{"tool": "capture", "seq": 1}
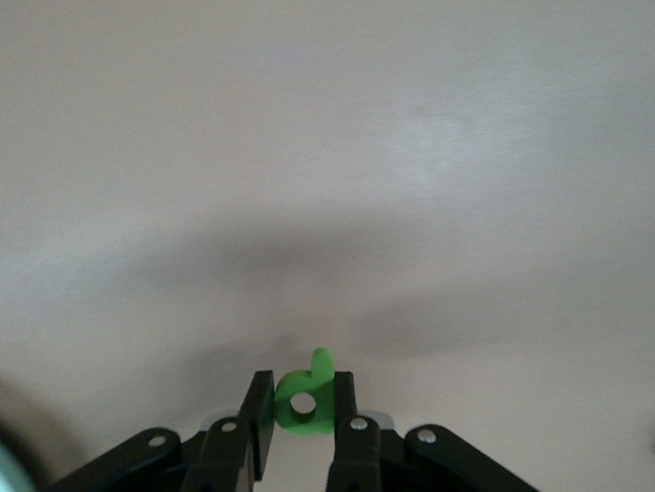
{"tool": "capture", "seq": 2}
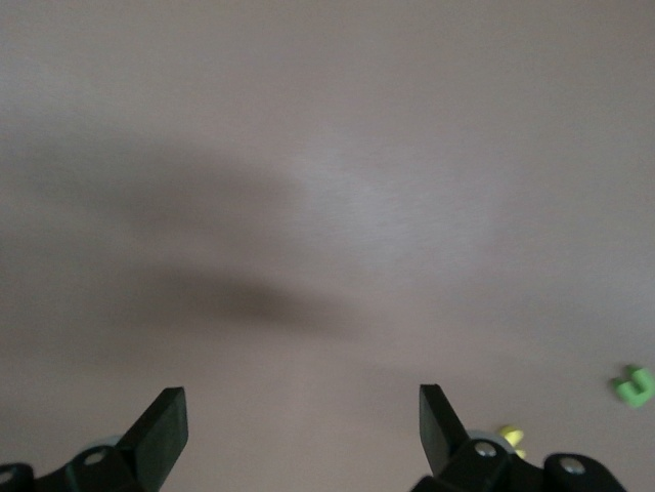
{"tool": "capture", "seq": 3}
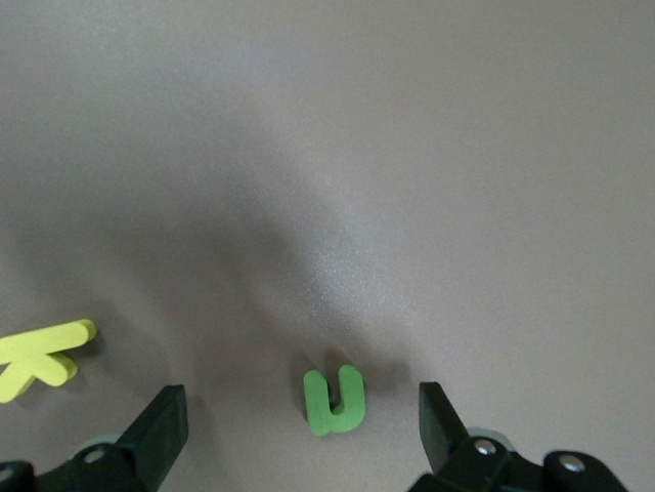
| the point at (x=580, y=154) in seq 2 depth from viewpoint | 26 cm |
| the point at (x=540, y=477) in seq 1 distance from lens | 21 cm |
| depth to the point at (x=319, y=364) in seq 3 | 16 cm |
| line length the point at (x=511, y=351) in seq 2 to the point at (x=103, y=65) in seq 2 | 32 cm |
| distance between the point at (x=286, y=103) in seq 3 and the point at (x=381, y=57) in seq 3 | 5 cm |
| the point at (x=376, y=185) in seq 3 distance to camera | 17 cm |
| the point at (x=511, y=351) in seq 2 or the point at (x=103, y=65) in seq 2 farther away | the point at (x=511, y=351) in seq 2 |
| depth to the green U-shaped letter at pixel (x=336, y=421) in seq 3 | 15 cm |
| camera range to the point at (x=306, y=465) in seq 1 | 21 cm |
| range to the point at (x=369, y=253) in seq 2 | 25 cm |
